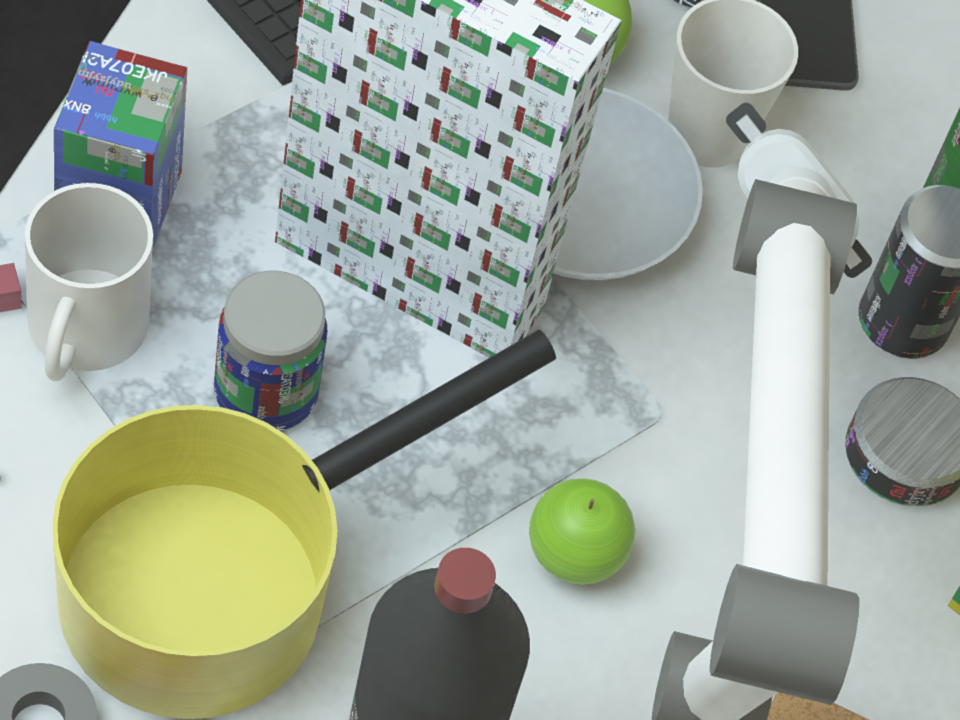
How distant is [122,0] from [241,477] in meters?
1.43

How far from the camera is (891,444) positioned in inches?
70.24

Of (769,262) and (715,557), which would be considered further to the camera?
(715,557)

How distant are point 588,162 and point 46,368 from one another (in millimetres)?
430

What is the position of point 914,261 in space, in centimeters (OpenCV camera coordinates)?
(28.6, -6.5, 177.4)

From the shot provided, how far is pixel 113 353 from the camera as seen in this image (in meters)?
1.76

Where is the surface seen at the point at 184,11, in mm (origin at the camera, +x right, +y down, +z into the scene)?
(-213, -251, 1944)

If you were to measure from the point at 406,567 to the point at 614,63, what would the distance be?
449mm

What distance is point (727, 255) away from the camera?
189.1cm

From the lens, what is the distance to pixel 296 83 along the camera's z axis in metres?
1.69

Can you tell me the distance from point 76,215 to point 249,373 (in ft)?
0.54

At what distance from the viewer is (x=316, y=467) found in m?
1.65

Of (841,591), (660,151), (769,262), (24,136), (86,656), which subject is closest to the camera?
(841,591)

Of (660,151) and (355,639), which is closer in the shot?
(355,639)

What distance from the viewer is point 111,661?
1.61m

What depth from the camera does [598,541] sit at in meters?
1.69

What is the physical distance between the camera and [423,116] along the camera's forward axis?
165.1 centimetres
